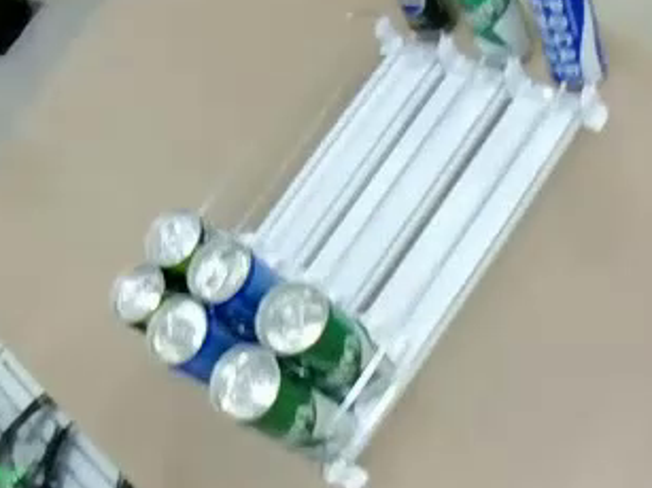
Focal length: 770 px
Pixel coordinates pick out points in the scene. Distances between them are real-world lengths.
Determine the distance from the spot at (374, 245) to the spot at (35, 478). -> 54.3 centimetres.
Give an estimate of the distance between the spot at (86, 94) and the spot at (642, 9). -> 135.8 centimetres.
I'd like the distance from the camera to the spot at (642, 9). -> 171.0 centimetres.
Please report the distance between the lens and the spot at (374, 245). -> 66.4 centimetres.
